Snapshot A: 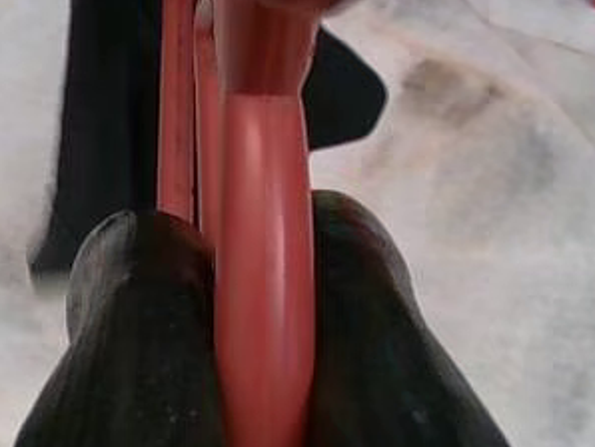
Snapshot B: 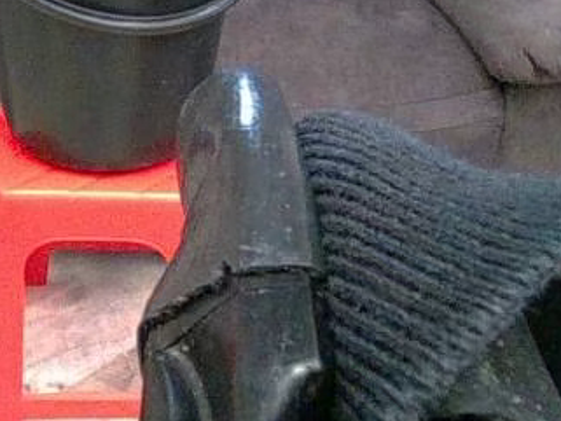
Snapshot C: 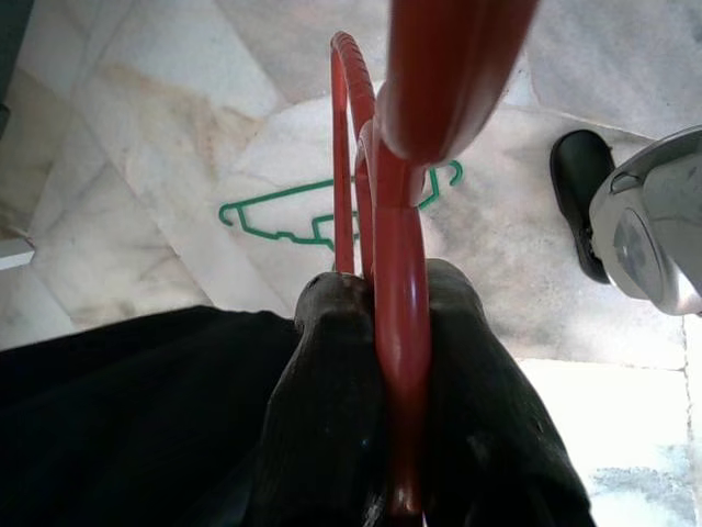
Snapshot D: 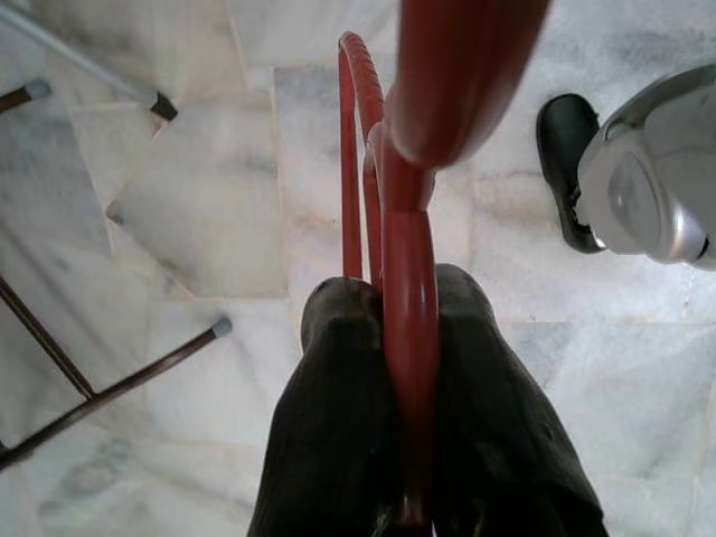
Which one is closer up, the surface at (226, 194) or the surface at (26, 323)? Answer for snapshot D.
The surface at (226, 194).
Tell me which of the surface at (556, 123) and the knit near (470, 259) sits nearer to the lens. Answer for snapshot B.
Pretty sure it's the knit near (470, 259).
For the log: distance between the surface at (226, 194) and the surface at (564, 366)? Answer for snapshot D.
~56.4 cm
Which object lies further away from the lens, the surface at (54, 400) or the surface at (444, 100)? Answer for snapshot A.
The surface at (444, 100), it's more distant.
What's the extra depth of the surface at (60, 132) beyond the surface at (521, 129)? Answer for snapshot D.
By about 17.1 cm.
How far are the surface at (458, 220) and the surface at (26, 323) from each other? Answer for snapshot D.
85.8 cm or so.
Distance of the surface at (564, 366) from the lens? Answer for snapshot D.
I'd say 66.4 cm.
